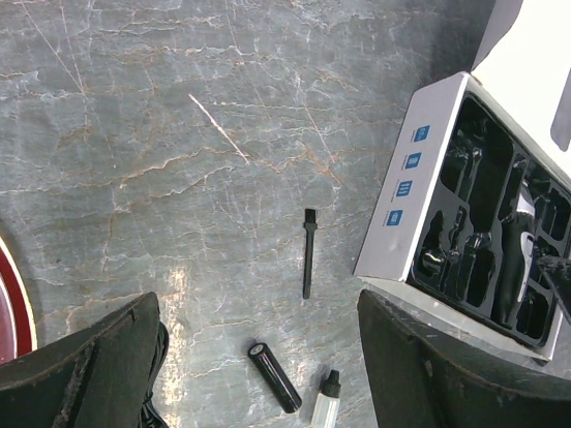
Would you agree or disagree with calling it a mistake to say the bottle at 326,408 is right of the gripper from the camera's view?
Disagree
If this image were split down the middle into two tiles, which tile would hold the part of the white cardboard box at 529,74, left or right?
Right
